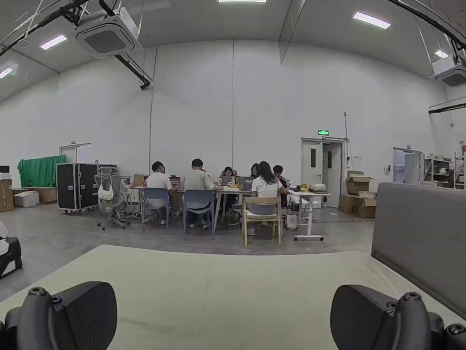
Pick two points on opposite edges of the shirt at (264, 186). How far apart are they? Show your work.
Real size ~ 40.4 cm
Edge pixels: (251, 186), (278, 188)
Size in pixels = sqrt((278 - 251)**2 + (188 - 186)**2) = 27 px
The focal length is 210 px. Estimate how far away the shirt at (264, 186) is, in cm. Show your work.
Depth = focal length * real size / size in pixels = 210 * 40.4 / 27 = 314.2 cm
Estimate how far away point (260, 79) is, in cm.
571.2
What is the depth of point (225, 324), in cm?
65.2
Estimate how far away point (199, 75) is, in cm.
578.7
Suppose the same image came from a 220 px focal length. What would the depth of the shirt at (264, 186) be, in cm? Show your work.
Depth = focal length * real size / size in pixels = 220 * 40.4 / 27 = 329.2 cm
